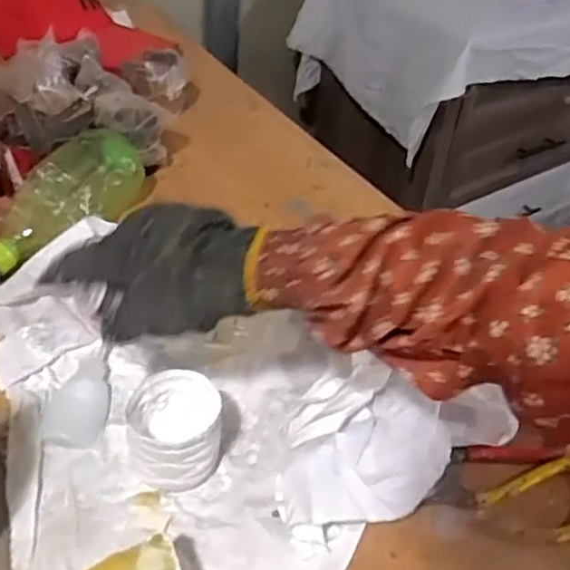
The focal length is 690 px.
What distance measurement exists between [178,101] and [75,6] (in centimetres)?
24.8

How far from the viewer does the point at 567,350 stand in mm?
320

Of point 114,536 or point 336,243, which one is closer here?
point 336,243

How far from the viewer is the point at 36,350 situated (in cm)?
58.1

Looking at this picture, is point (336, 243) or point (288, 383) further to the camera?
point (288, 383)

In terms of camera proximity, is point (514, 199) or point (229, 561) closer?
point (229, 561)

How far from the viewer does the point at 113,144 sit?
2.312ft

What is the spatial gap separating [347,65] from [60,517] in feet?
3.502

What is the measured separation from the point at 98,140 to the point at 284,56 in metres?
0.889

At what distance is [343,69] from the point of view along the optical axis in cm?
134.4

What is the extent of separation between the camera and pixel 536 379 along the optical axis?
33.5cm

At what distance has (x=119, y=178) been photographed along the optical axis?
712 millimetres

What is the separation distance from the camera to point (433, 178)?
1337 mm

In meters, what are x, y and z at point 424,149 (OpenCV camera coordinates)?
(0.254, -0.248, 1.228)

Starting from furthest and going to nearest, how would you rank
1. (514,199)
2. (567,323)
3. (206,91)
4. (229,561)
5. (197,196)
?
(514,199), (206,91), (197,196), (229,561), (567,323)

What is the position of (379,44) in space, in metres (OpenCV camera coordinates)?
(0.179, -0.457, 1.275)

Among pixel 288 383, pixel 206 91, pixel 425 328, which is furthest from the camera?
pixel 206 91

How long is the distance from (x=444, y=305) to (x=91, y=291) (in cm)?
22.9

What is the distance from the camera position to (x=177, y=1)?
131.1cm

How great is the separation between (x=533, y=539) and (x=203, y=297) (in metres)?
0.288

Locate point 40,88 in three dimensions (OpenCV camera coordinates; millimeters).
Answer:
(-264, -214, 752)

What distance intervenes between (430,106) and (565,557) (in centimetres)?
77.3

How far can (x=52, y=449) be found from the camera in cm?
52.0
